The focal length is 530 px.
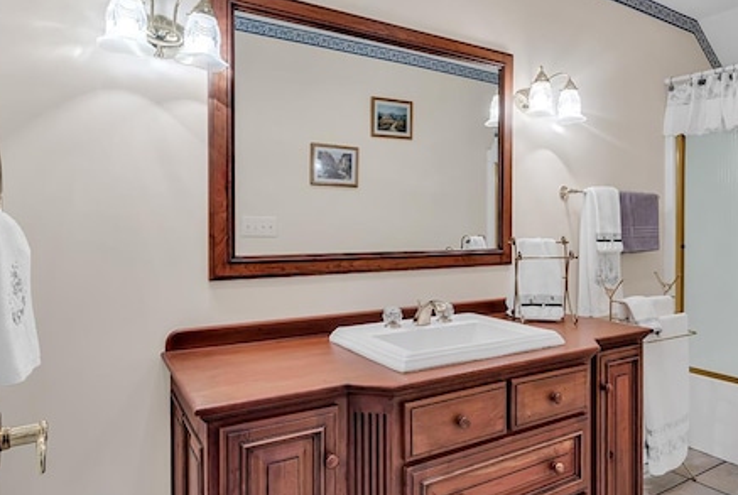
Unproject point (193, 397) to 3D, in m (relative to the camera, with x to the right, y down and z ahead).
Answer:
(-0.40, 0.35, 1.26)

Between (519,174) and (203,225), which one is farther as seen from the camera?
(519,174)

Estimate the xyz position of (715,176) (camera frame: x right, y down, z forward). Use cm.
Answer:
(193, -40, 282)

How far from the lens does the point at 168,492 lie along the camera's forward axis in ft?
5.47

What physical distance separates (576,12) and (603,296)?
1.36m

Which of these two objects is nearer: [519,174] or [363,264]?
[363,264]

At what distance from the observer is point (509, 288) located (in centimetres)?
221

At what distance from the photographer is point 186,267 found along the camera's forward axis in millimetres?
1682

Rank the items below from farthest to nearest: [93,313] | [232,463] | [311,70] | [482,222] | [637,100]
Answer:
1. [637,100]
2. [482,222]
3. [311,70]
4. [93,313]
5. [232,463]

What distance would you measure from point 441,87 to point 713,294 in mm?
2016

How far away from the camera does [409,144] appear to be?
2062 mm

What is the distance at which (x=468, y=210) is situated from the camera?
2194 mm

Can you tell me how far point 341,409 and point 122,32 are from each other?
3.80 ft

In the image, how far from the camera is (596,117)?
2.59 meters

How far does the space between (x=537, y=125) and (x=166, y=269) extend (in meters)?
1.67

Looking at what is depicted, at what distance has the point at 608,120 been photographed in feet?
8.67

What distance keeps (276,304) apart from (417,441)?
0.70 metres

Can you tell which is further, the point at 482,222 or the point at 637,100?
the point at 637,100

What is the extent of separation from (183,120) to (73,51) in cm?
32

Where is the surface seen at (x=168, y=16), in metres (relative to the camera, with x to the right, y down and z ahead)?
(-0.60, -0.70, 1.64)

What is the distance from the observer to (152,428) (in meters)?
1.65

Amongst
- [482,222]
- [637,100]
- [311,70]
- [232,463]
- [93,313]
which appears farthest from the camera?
[637,100]

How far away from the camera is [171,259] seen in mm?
1663
